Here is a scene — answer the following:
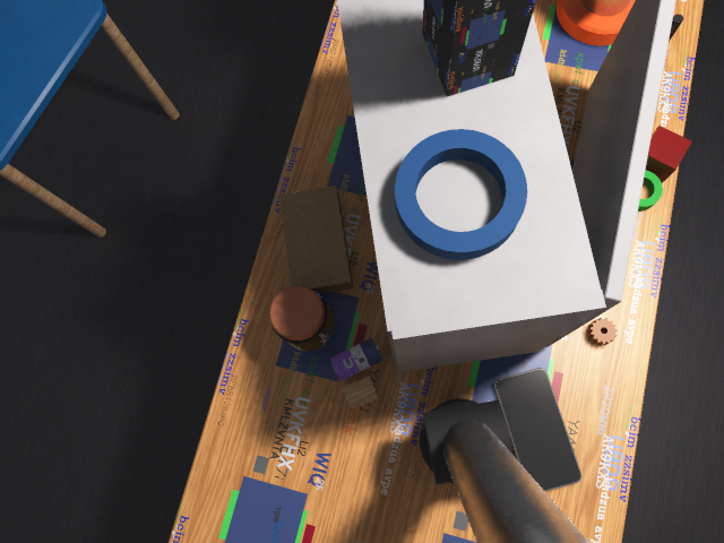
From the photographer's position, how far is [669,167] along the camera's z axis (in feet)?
2.67

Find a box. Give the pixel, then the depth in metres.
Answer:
(316, 240), 0.830 metres

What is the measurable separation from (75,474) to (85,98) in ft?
3.34

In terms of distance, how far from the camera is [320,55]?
3.088 feet

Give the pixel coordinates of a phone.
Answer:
[537,429]

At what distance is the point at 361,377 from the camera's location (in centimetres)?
81.8

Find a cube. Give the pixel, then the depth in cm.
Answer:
(665, 152), 81.6 cm

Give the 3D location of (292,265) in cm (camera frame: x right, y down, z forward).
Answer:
(-9.2, -0.8, 82.4)

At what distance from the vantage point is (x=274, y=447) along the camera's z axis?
2.638 ft

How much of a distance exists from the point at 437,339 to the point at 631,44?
15.36 inches

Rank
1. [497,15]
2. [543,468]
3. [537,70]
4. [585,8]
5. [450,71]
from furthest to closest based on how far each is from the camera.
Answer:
[585,8], [543,468], [537,70], [450,71], [497,15]

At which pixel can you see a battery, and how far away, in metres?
(355, 359), 0.791 metres

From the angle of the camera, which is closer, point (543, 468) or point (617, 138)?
point (617, 138)

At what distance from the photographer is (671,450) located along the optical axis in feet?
4.69

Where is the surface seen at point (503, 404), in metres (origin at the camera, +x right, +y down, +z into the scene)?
(0.179, 0.167, 0.788)

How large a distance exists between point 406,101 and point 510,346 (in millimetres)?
302

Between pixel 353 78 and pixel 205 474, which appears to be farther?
pixel 205 474

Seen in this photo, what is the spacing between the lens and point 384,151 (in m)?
0.57

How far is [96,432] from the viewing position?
153.6cm

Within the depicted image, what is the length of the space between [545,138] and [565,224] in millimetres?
82

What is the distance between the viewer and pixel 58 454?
5.019 ft
